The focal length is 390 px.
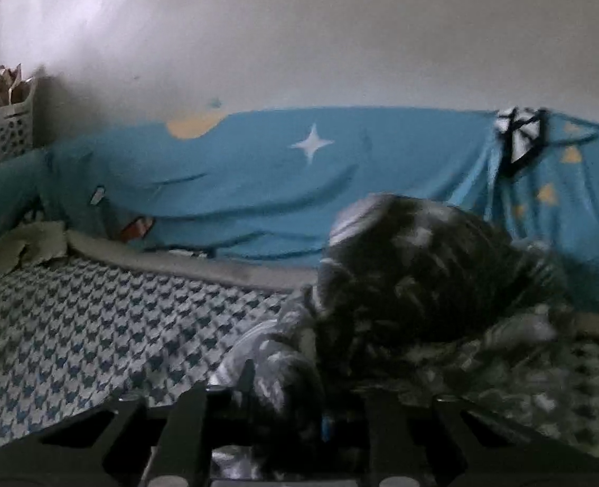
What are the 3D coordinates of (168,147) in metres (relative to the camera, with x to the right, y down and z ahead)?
(-0.169, -0.128, 0.484)

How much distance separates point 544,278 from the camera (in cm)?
23.7

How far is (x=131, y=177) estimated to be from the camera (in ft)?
1.672

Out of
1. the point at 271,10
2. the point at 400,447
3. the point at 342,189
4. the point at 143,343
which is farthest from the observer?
the point at 271,10

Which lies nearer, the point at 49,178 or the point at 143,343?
the point at 143,343

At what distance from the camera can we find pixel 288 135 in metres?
0.409

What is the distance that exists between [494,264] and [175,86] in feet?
1.670

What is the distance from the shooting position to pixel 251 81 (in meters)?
0.490

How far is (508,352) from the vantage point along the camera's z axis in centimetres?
18.9

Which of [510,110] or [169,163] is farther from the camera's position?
[169,163]

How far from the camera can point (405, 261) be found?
209 mm

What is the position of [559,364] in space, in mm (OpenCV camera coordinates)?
(151, 66, 183)

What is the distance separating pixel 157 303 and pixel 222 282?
0.073 m

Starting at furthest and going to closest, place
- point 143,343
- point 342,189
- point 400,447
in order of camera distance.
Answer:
1. point 342,189
2. point 143,343
3. point 400,447

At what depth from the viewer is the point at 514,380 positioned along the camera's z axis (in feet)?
0.581

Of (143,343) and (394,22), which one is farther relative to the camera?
(394,22)

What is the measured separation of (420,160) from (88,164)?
486 mm

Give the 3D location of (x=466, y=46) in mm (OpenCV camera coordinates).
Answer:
(183, -218, 365)

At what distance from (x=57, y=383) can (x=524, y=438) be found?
344 mm

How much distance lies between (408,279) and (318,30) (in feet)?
1.176

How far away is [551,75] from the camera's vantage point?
1.089 ft

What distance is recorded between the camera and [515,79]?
0.353m

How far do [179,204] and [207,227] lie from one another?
0.173ft
